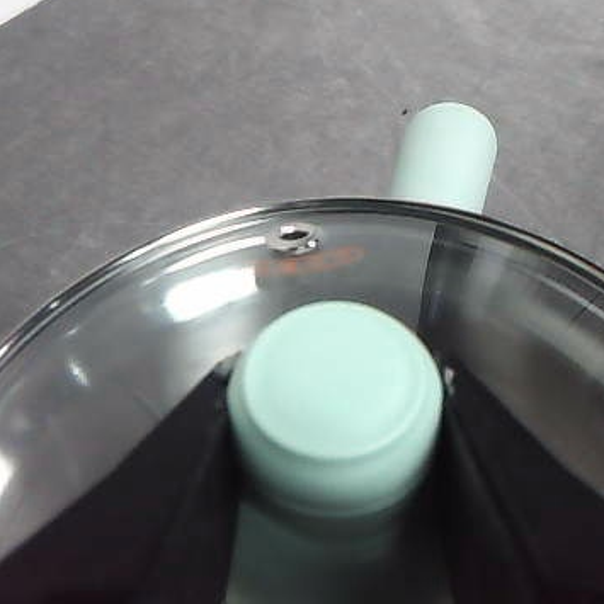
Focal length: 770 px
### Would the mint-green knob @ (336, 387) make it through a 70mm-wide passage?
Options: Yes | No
Yes

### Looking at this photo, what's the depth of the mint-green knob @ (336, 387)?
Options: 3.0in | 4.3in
4.3in

